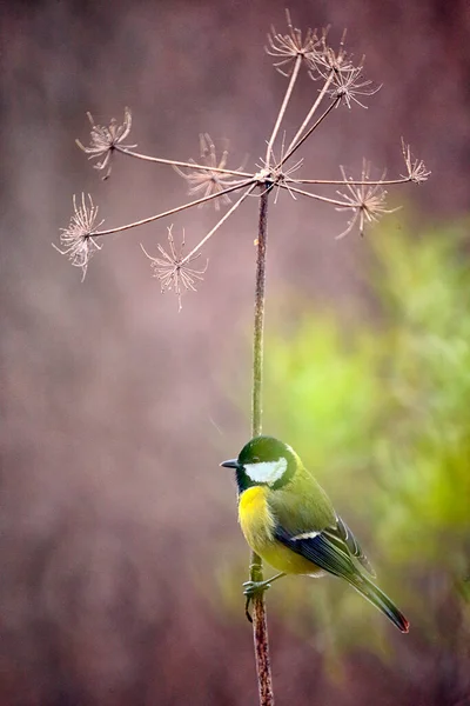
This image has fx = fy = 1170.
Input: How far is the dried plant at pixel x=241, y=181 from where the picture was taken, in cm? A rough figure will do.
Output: 56 cm
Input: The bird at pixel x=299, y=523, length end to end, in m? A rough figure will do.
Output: 0.15 m
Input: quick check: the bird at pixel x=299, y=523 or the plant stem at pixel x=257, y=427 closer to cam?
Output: The plant stem
